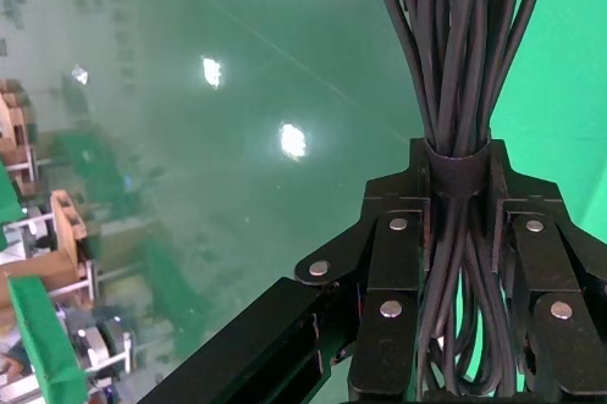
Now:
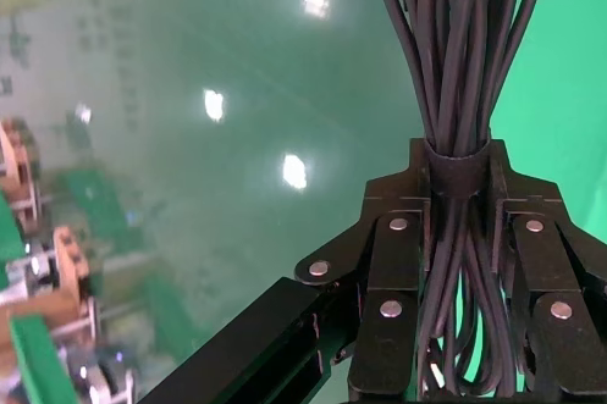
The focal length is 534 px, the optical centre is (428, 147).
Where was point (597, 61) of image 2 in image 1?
out of view
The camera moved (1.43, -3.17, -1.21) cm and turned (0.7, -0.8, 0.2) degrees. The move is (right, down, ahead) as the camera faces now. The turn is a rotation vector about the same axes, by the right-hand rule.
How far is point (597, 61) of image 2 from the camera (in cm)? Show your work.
In image 1: out of view, so can't triangulate
Estimated depth ≈ 32.6 cm
